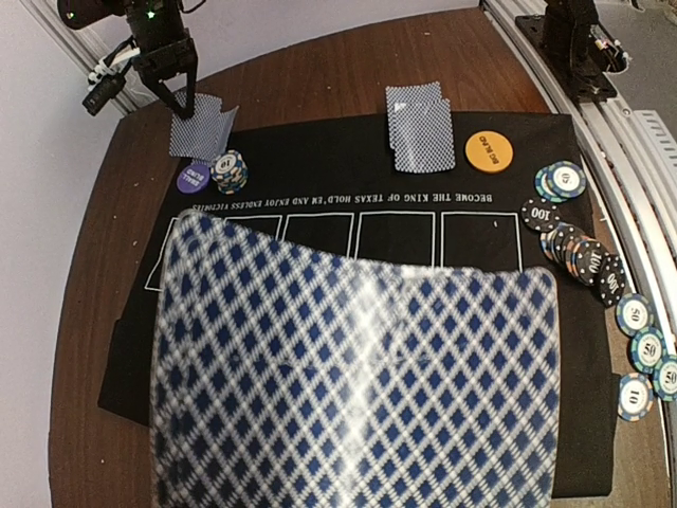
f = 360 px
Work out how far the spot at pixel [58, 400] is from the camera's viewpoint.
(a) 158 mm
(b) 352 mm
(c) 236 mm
b

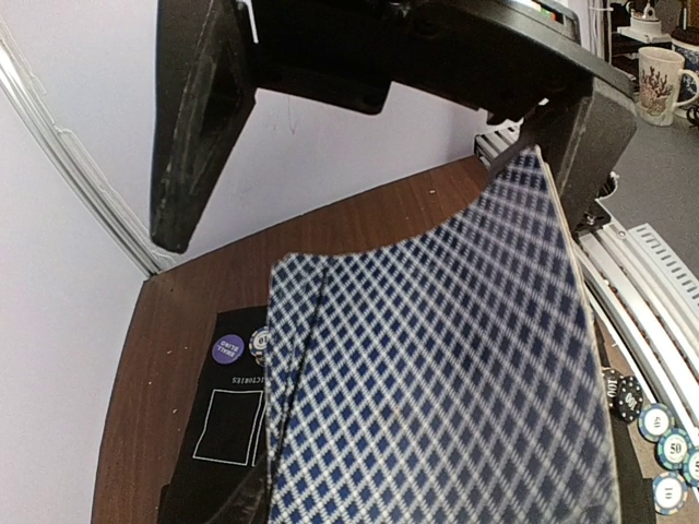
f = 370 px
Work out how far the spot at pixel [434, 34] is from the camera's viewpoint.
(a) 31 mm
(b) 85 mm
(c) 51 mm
b

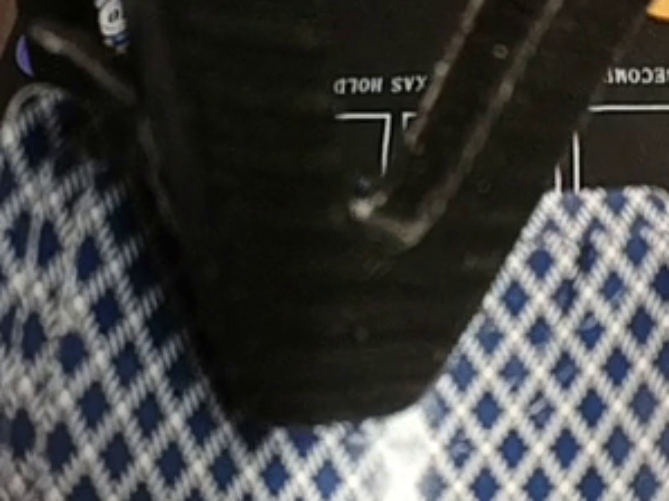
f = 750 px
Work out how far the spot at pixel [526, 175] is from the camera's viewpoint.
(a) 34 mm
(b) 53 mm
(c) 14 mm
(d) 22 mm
b

